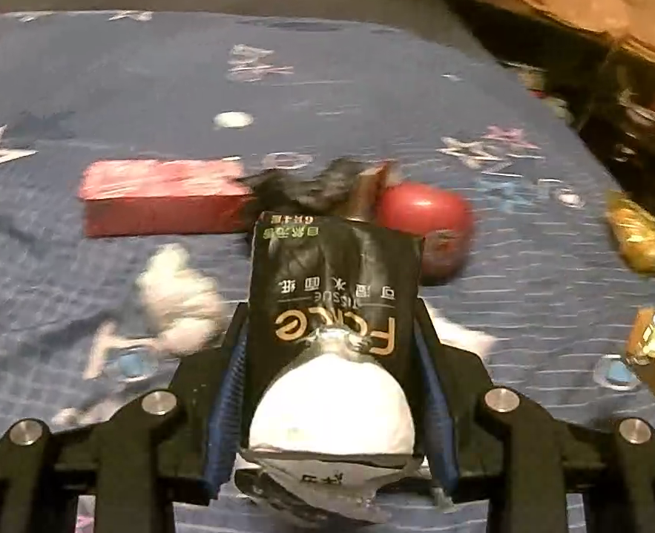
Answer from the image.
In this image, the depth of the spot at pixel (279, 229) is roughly 4.6 inches.
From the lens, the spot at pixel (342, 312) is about 4.1 inches away.
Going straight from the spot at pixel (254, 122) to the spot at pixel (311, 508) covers 18.3 inches.
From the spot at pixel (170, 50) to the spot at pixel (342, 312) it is 27.4 inches.
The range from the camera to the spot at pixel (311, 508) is 4.2 inches.
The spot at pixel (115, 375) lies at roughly 9.4 inches from the camera.
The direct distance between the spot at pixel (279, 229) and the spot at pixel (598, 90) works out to 60.9 inches.
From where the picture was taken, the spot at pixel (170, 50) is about 25.4 inches away.
